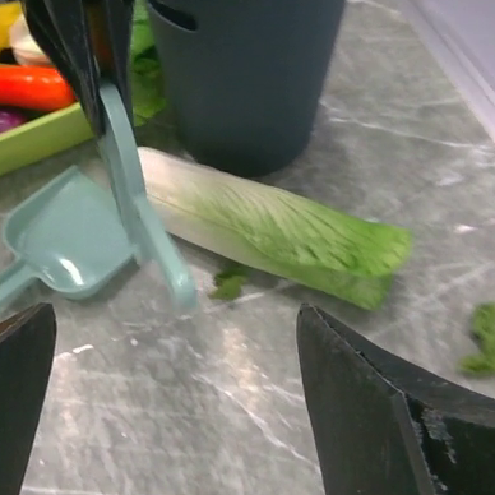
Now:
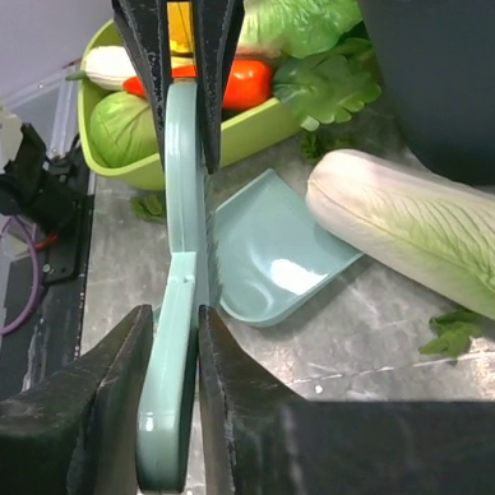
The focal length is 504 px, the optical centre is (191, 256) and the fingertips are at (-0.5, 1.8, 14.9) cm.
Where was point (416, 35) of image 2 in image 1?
[197, 59]
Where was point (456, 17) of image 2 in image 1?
[224, 48]
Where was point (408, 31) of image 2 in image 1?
[192, 55]
